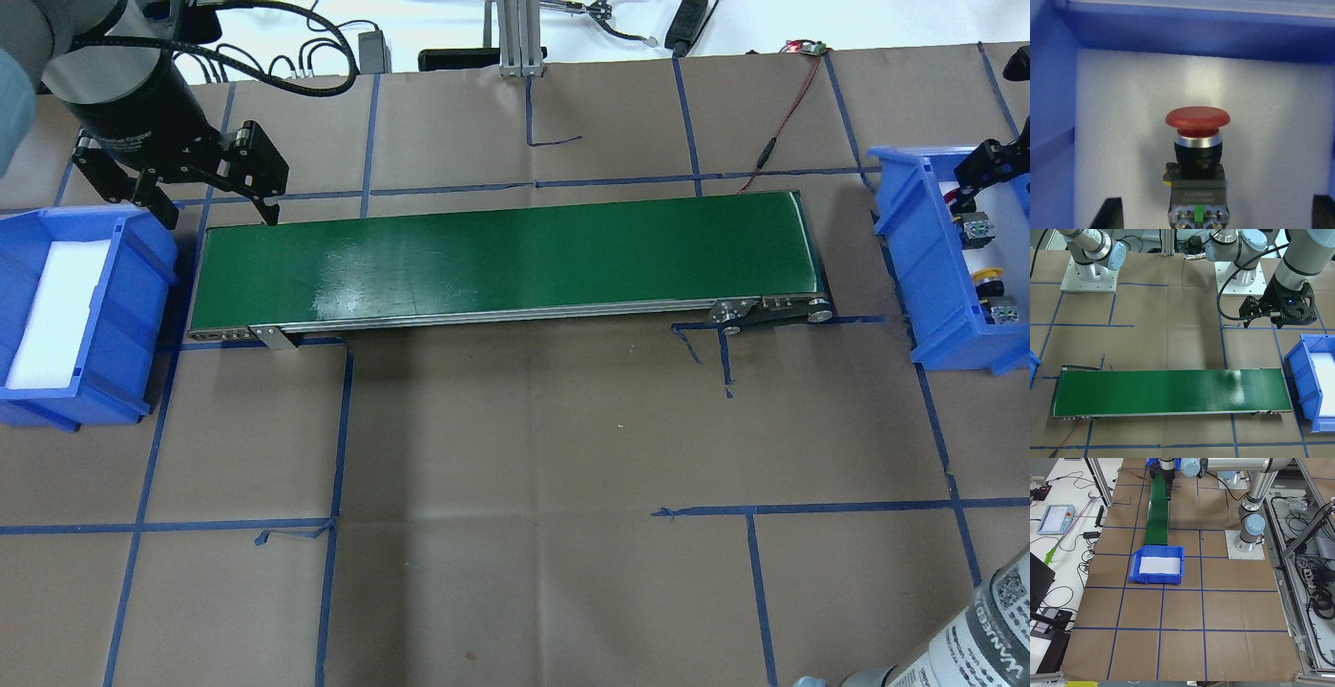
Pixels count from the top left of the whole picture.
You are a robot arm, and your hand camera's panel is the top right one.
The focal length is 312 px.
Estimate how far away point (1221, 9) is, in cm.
16.5
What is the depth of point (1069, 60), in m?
0.193
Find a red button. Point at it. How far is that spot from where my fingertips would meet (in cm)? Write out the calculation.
Where the fingertips would meet: at (1215, 203), depth ≈ 16.0 cm
Red button: at (1197, 120), depth ≈ 18.5 cm
Forward = object depth - fingertip depth = 18.5 - 16.0 = 2.5 cm
Right of the fingertips ≈ -0.9 cm
Down from the fingertips ≈ -4.0 cm
Straight-line distance = sqrt(forward^2 + right^2 + down^2) = sqrt(2.5^2 + (-0.9)^2 + (-4.0)^2) = 4.8 cm
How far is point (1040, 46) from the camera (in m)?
0.157
